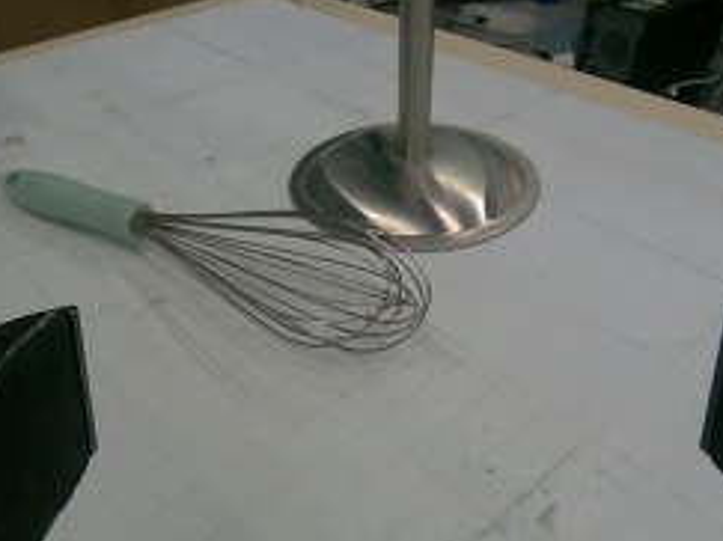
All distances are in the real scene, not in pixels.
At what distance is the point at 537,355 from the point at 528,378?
0.015 m

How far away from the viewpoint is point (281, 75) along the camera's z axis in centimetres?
53.7

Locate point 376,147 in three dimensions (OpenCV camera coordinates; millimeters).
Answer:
(9, -76, 409)

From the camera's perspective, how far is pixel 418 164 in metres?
0.385

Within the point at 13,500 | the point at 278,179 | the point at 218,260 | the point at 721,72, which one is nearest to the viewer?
the point at 13,500

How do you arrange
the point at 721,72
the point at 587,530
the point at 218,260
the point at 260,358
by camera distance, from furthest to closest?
the point at 721,72 > the point at 218,260 > the point at 260,358 > the point at 587,530

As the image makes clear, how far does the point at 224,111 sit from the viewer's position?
1.593 feet

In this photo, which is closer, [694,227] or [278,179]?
[694,227]

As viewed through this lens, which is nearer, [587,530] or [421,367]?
[587,530]

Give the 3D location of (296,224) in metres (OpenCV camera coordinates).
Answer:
(-0.037, -0.025, 0.361)

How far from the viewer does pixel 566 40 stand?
8.142 feet

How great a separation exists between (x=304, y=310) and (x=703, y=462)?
17.1 cm

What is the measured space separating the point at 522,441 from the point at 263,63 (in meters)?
0.423

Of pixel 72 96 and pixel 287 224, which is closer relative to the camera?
pixel 287 224

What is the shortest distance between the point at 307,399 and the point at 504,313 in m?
0.100

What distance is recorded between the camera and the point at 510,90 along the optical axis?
0.496m

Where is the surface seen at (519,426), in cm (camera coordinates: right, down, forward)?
(5.9, 5.9, 24.6)

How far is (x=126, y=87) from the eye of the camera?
0.530 m

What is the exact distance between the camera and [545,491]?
223 millimetres

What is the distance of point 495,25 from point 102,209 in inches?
100.82

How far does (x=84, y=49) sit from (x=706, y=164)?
1.747 feet

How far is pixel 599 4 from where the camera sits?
1.640 m

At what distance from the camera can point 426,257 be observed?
33.3 centimetres
